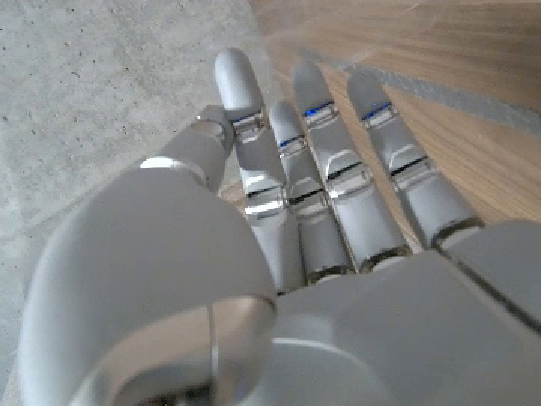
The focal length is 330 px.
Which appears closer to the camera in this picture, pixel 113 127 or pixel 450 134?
pixel 450 134

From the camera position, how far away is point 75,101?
705mm

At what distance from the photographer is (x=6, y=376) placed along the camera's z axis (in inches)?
35.59

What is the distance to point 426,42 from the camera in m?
0.286

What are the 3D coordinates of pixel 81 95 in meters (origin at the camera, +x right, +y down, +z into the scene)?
(-0.407, -0.213, 0.703)

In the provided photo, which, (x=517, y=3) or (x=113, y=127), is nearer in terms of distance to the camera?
(x=517, y=3)

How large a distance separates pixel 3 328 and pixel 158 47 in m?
0.782

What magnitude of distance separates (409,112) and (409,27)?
8.5 centimetres

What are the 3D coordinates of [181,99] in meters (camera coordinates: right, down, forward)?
(-0.205, -0.217, 0.756)

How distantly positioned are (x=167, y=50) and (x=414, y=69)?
565 millimetres

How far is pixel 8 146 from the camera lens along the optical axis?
0.703 meters

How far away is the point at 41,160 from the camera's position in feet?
2.392

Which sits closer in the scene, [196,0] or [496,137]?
[496,137]

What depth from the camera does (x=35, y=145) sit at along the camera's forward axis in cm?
71.5

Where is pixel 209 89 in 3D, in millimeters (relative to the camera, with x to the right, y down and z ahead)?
(-141, -240, 763)

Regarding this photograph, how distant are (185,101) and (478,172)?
24.58 inches

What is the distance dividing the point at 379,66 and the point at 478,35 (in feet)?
0.458

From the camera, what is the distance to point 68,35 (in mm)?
659

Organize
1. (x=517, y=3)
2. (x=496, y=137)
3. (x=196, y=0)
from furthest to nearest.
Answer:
1. (x=196, y=0)
2. (x=496, y=137)
3. (x=517, y=3)

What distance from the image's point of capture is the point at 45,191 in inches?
29.75

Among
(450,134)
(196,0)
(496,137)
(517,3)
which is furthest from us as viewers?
(196,0)

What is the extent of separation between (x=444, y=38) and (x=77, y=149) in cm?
74.4

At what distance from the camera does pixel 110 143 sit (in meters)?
0.752
